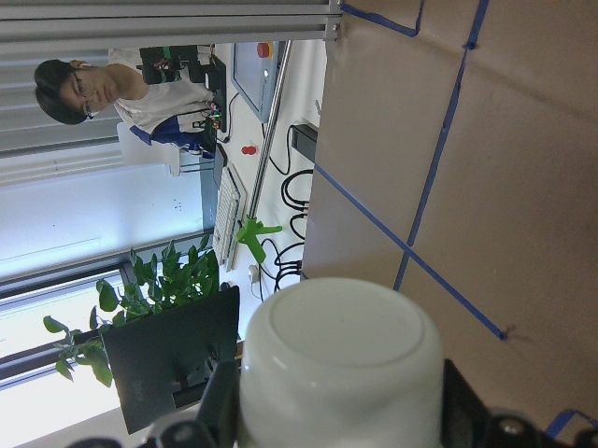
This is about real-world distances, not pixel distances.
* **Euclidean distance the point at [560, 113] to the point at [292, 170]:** 25 in
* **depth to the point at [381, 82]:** 21 in
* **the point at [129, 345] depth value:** 38 in
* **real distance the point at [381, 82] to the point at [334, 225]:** 10 in
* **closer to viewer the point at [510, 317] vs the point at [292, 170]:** the point at [510, 317]
